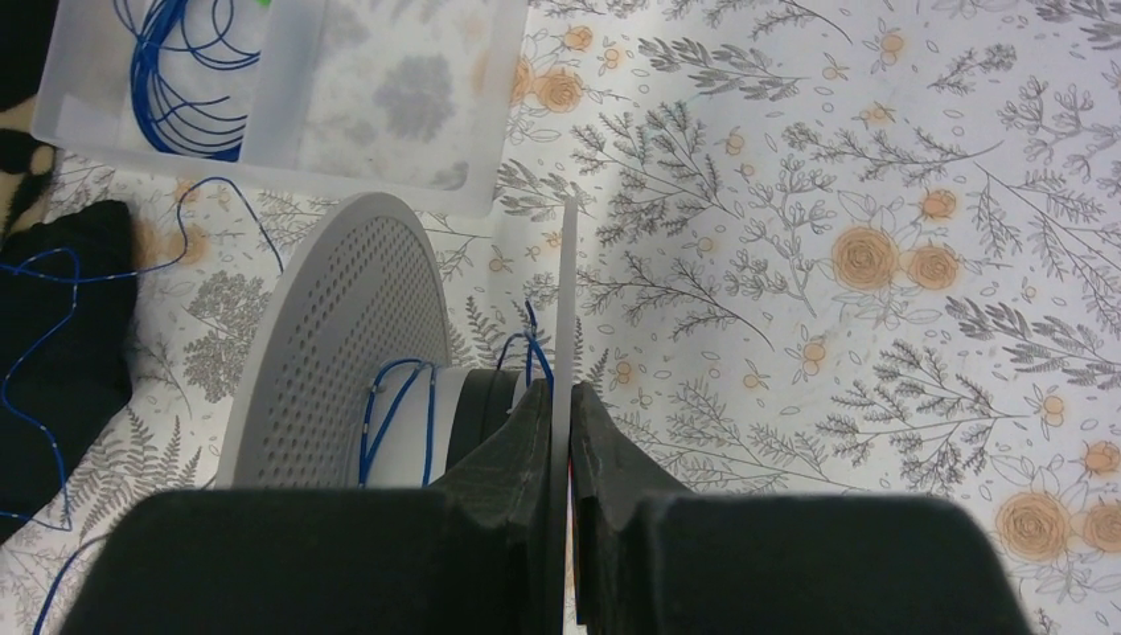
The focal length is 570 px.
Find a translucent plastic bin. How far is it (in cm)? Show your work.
Position in the image: (372, 95)
Edges: (50, 47), (508, 110)
Span in pixels = sqrt((508 - 50)^2 + (110 - 47)^2) = 462 px
Actual span ≈ 29.9 cm
Depth = focal length * actual span / span in pixels = 570 * 29.9 / 462 = 36.9 cm
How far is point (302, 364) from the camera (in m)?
0.135
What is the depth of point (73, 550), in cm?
39.5
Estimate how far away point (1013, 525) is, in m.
0.331
